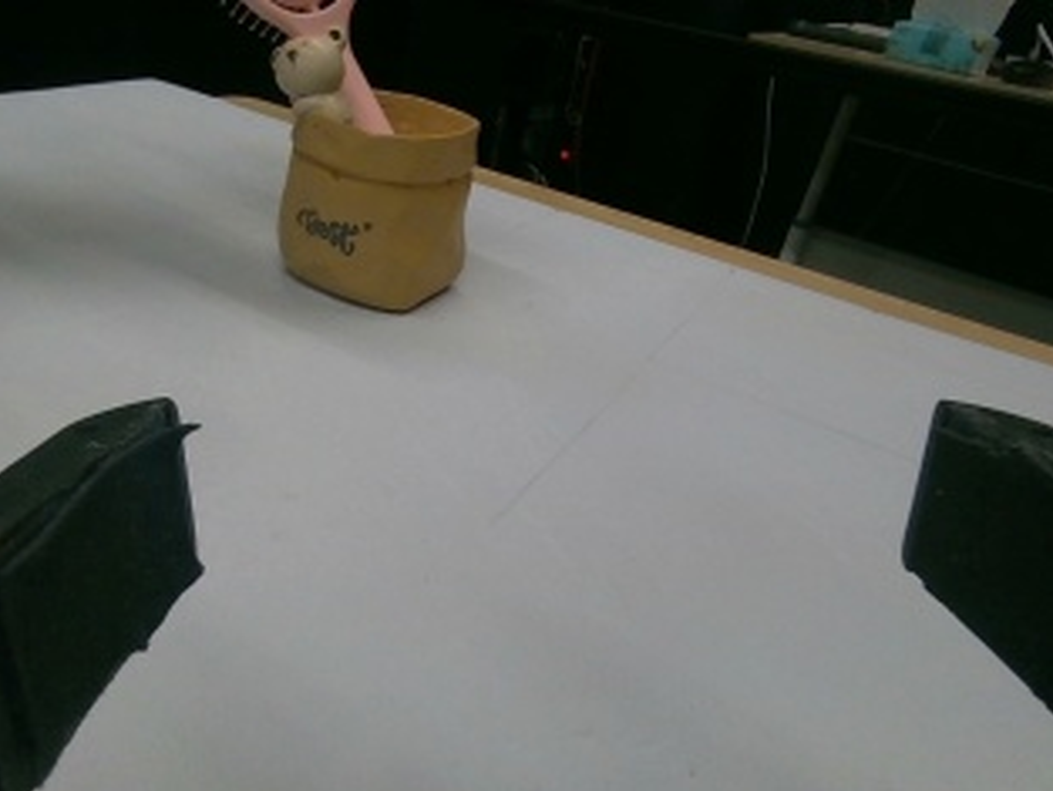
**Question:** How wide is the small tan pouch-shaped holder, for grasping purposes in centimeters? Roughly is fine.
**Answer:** roughly 8 cm

